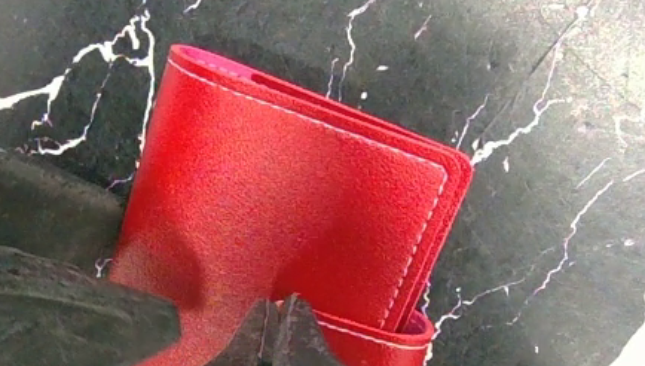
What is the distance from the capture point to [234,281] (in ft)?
0.506

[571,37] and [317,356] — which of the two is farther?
[571,37]

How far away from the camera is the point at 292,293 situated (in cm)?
15.1

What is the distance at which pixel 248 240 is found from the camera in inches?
5.95

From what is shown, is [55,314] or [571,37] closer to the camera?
[55,314]

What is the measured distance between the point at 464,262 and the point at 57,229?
10.4cm

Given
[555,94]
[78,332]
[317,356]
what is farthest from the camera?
[555,94]

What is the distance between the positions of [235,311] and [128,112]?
6.0 cm

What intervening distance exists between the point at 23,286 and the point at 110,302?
0.019 m

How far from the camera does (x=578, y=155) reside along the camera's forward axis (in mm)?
148

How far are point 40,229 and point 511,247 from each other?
117 mm

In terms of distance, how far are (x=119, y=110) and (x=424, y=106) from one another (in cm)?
8.0

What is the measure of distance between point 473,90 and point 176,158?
71mm

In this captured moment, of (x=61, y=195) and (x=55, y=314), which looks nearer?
(x=55, y=314)

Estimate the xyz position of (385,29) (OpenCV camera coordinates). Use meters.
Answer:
(0.014, -0.035, 0.153)

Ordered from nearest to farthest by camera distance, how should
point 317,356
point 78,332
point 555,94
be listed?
point 317,356 → point 78,332 → point 555,94

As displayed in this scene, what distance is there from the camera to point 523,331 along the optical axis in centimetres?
15.7

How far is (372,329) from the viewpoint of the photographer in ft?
0.488

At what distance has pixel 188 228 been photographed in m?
0.155

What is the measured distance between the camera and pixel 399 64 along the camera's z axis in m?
0.154

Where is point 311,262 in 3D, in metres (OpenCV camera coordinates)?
(-0.003, 0.019, 0.149)

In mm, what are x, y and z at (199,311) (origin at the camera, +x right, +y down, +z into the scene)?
(-31, 32, 159)

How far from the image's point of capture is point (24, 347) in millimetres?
119
